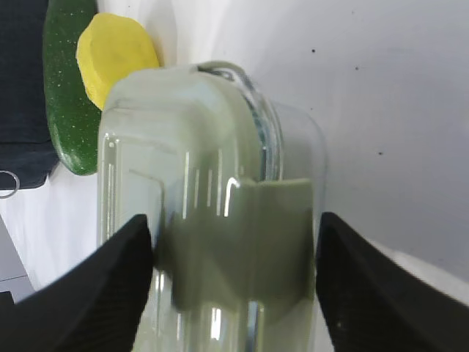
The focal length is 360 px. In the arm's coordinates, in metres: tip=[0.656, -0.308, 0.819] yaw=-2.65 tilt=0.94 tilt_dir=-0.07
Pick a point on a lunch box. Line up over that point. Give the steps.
Lunch box: at (191, 147)
Where the gripper would land: (232, 238)
Gap right in the image ≈ 0.004 m
Gap up in the image ≈ 0.030 m
Image right, in the arm's axes = (cos(yaw), sin(yaw)) = (cos(-2.65), sin(-2.65)) = (-0.882, -0.472)
Image up, in the arm's axes = (-sin(yaw), cos(yaw)) = (0.472, -0.882)
Move = gap right * image right + gap up * image up = 0.004 * (-0.882, -0.472) + 0.030 * (0.472, -0.882) = (0.011, -0.028) m
Goal = tip + move = (0.656, -0.308) + (0.011, -0.028) = (0.667, -0.336) m
Distance to move = sqrt(0.011^2 + (-0.028)^2) = 0.030 m
Lined up already (within 0.02 m)? 0.030 >= 0.02, so no
